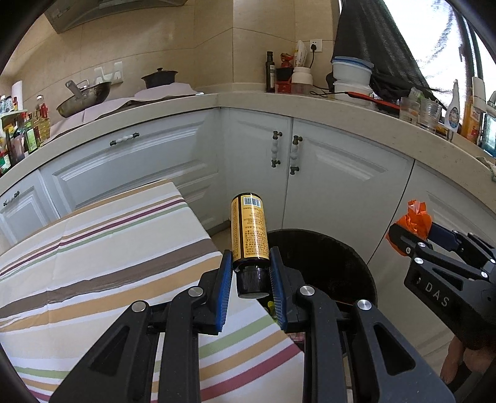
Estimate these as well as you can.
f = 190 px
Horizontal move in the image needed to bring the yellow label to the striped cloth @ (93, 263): left.
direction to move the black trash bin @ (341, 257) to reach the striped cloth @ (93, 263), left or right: left
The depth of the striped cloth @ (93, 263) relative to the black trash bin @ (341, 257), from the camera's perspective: closer.
